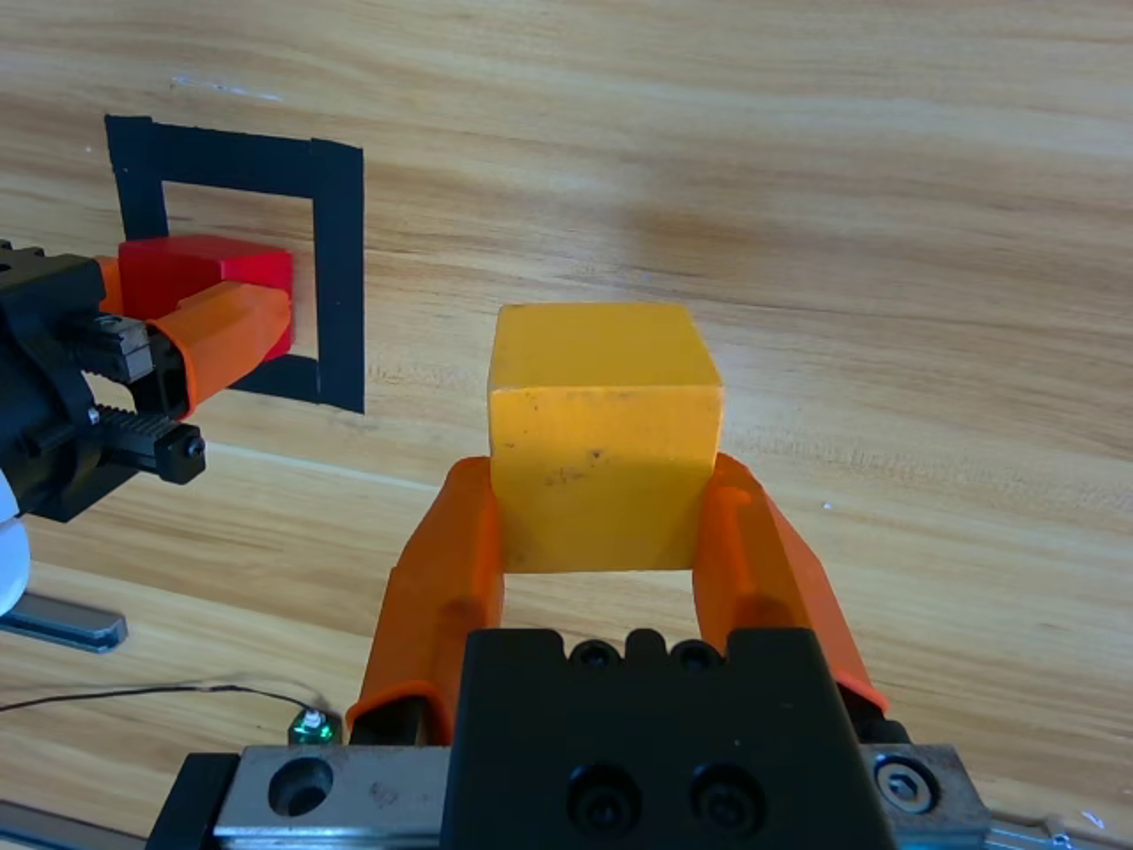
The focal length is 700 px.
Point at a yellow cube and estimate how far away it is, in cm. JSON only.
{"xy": [604, 390], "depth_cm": 11.9}
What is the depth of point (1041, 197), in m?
0.209
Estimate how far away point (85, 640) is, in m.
0.353
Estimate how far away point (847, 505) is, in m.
0.262
